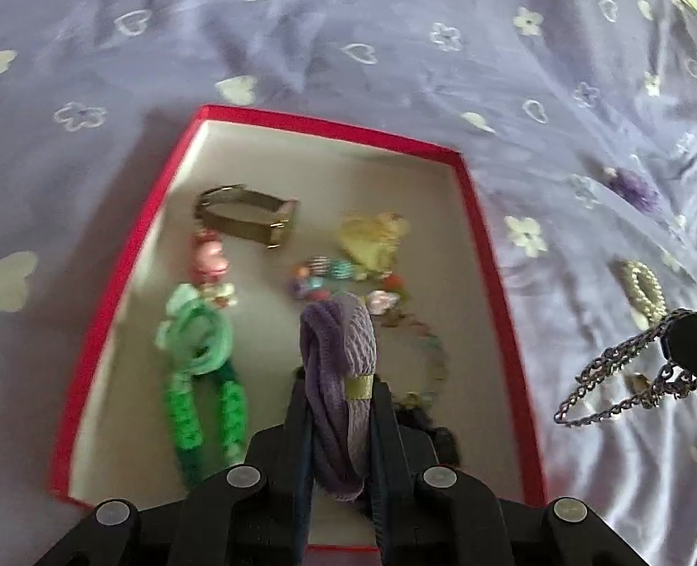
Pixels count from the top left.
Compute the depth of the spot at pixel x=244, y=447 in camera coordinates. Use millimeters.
Depth: 173 mm.
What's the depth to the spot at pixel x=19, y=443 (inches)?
Close to 5.4 in.
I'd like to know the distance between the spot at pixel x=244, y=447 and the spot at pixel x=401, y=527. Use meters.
Approximately 0.120 m.
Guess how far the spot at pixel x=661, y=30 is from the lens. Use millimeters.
I'd say 500 mm.
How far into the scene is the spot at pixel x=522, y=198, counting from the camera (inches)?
14.5 in, roughly.
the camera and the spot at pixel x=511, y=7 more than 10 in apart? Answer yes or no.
Yes
